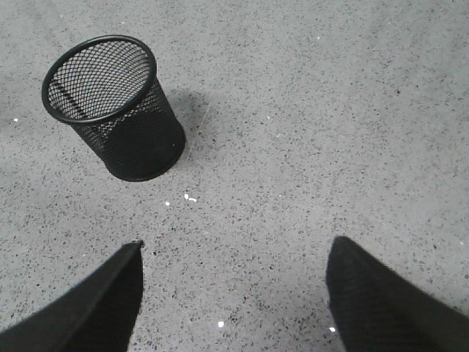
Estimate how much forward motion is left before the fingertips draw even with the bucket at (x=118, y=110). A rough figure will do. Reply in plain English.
The fingertips would draw level with the bucket at (x=118, y=110) after a forward move of 0.15 meters.
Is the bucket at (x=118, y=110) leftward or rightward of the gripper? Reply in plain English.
The bucket at (x=118, y=110) lies to the gripper's left.
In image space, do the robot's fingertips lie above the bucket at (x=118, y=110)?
No.
